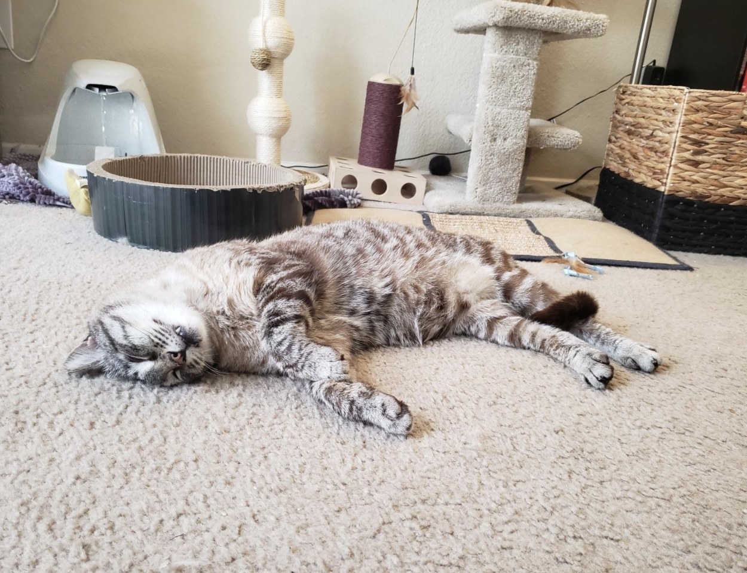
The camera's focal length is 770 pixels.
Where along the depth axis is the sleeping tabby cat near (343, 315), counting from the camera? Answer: 1.10 meters
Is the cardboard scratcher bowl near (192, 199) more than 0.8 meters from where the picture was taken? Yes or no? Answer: yes
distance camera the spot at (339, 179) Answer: 1.88 meters
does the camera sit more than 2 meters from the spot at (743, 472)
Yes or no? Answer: no
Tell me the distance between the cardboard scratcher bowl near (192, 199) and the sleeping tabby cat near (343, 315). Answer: 0.39 meters
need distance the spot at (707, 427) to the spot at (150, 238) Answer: 0.94 meters
